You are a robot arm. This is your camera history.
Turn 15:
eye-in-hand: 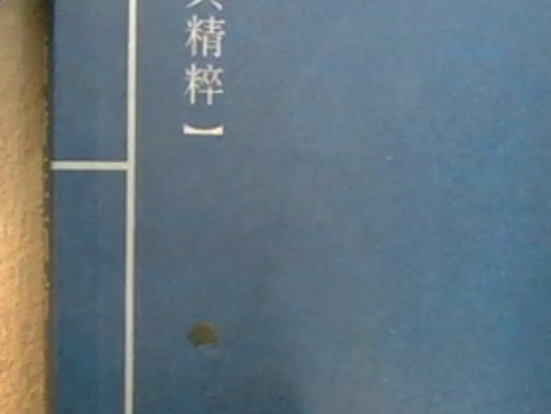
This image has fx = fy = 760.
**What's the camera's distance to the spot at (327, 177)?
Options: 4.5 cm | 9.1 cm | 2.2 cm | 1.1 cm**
9.1 cm

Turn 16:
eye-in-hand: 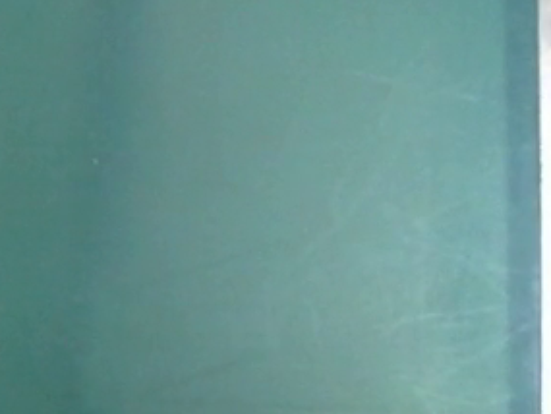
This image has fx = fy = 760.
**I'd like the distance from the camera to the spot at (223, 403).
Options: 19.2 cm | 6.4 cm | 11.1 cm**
6.4 cm

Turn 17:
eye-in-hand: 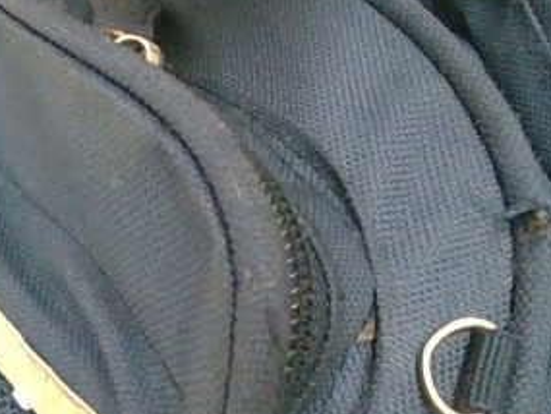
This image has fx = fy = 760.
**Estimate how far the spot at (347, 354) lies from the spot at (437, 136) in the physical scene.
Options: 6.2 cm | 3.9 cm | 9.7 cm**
3.9 cm

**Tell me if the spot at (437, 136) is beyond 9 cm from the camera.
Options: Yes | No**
Yes

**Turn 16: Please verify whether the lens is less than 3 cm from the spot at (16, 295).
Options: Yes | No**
No

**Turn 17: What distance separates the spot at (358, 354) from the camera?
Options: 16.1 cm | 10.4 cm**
10.4 cm

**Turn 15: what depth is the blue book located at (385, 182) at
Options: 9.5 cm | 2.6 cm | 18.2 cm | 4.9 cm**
9.5 cm

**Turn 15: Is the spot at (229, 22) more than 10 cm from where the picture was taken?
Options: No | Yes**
No

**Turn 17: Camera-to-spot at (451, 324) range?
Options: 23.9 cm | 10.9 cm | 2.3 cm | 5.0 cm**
10.9 cm

